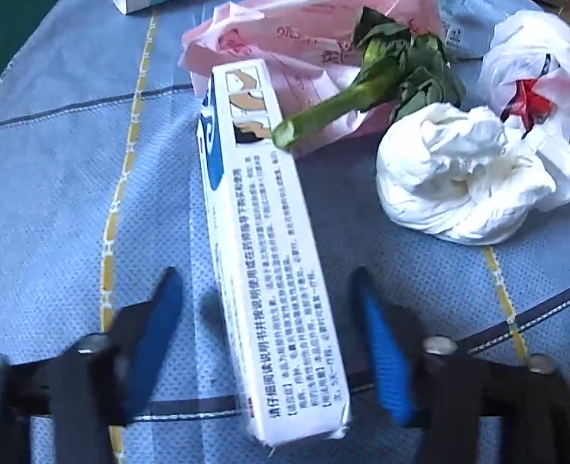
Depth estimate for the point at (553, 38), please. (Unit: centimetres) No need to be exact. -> It's about 13 cm away.
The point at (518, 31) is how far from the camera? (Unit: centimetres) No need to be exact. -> It's 14 cm away.
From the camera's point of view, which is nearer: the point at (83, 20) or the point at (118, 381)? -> The point at (118, 381) is closer to the camera.
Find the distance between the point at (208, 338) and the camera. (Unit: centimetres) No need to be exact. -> About 13 cm from the camera.
